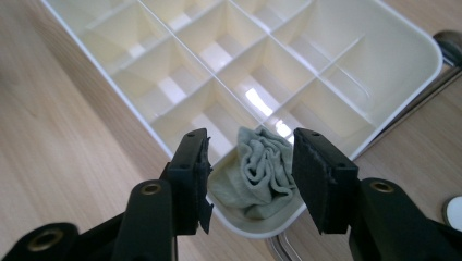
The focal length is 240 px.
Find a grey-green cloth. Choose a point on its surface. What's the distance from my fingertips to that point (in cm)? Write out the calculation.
Where the fingertips would meet: pixel (249, 144), depth ≈ 11.2 cm
Grey-green cloth: pixel (254, 187), depth ≈ 16.1 cm
Forward = object depth − fingertip depth = 16.1 − 11.2 = 4.9 cm
Right of the fingertips ≈ 0.7 cm
Down from the fingertips ≈ 3.2 cm
Straight-line distance = √(forward² + right² + down²) = √(4.9² + 0.7² + 3.2²) = 5.9 cm
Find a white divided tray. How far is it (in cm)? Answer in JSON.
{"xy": [234, 83], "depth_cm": 23.8}
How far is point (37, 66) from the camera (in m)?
0.26
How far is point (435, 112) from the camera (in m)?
0.23
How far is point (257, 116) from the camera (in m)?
0.23
